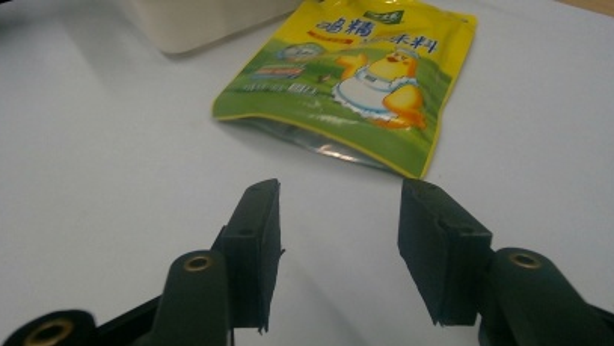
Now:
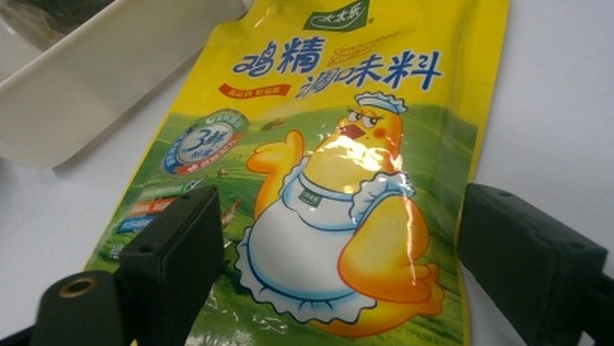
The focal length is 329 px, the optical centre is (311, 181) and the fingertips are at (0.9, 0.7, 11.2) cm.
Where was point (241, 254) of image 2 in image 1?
[334, 90]
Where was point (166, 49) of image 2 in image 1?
[270, 4]
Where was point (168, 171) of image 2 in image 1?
[279, 60]
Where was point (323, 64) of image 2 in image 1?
[373, 34]
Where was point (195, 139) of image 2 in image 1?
[293, 51]
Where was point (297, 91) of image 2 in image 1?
[358, 43]
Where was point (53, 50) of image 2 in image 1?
out of view
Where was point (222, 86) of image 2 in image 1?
[309, 32]
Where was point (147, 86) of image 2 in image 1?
[249, 23]
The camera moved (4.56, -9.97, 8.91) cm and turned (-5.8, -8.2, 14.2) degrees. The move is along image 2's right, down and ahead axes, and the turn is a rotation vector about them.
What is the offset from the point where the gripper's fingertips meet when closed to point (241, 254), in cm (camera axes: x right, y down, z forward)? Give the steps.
Match in image 1: (334, 90)
Lens distortion: small
With the camera's turn undone = (334, 90) rotated by (5.8, 8.2, -14.2) degrees = (355, 42)
Disparity in y = 42 − 254 = -212 px
Pixels from centre = 42 − 181 = -139 px
Depth = (focal length × move down − pixels from centre × move ahead) / disparity = (329 × (-9.97) − (-139) × 8.91) / (-212) = (-3280.13 − (-1238.49)) / (-212) = -2041.64 / (-212) = 9.6 cm
Right of the camera = (x − centre x) × depth / focal length = (241 − 311) × 9.6 / 329 = -2.0 cm
Down from the camera = (y − centre y) × depth / focal length = (254 − 181) × 9.6 / 329 = 2.1 cm
Offset = (right, down, depth) − fingertips = (-2.0, 2.1, 9.6) − (0.9, 0.7, 11.2) = (-2.9, 1.4, -1.6) cm
Is that point where the fingertips would close? maybe
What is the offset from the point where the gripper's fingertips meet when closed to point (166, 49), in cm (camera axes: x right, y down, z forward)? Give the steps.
Match in image 1: (270, 4)
Lens distortion: small
With the camera's turn undone = (270, 4) rotated by (5.8, 8.2, -14.2) degrees = (268, -27)
Disparity in x = 268 − 166 = 102 px
Pixels from centre = 268 − 311 = -43 px
Depth = (focal length × move right − pixels from centre × move ahead) / disparity = (329 × 4.56 − (-43) × 8.91) / 102 = (1500.24 − (-383.13)) / 102 = 1883.37 / 102 = 18.5 cm
Right of the camera = (x − centre x) × depth / focal length = (166 − 311) × 18.5 / 329 = -8.2 cm
Down from the camera = (y − centre y) × depth / focal length = (49 − 181) × 18.5 / 329 = -7.4 cm
Offset = (right, down, depth) − fingertips = (-8.2, -7.4, 18.5) − (0.9, 0.7, 11.2) = (-9.1, -8.1, 7.3) cm
Is that point where the fingertips would close? no
